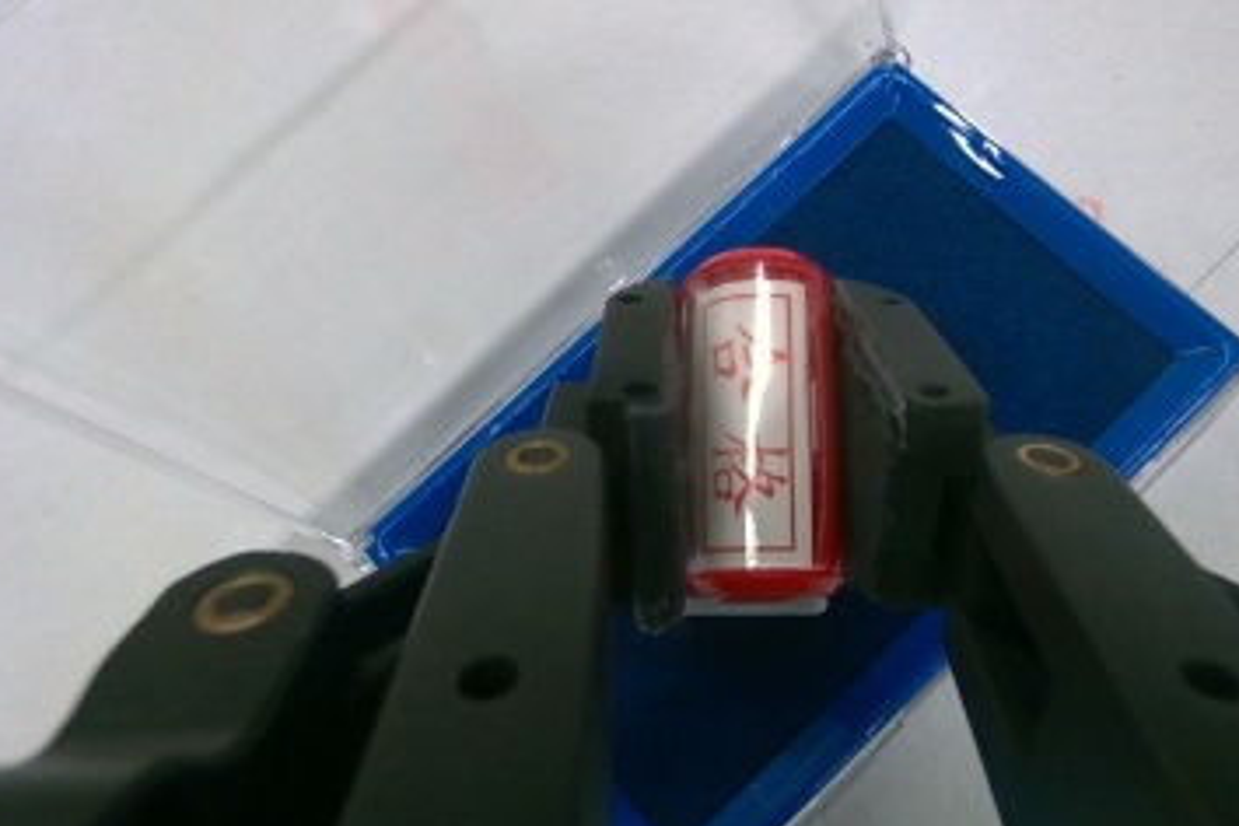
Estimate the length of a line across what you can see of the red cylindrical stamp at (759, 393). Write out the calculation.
True size ≈ 4.8 cm
Opposite edges: (753, 249), (768, 599)
Size in pixels = sqrt((768 - 753)^2 + (599 - 249)^2) = 350 px
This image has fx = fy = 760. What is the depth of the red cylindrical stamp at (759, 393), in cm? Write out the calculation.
Distance from the camera = focal length * true size / size in pixels = 760 * 4.8 / 350 = 10.4 cm
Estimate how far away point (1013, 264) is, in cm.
13.3
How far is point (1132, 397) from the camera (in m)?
0.125
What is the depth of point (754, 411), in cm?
10.1
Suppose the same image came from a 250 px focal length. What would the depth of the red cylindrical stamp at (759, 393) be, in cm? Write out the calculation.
Distance from the camera = focal length * true size / size in pixels = 250 * 4.8 / 350 = 3.4 cm
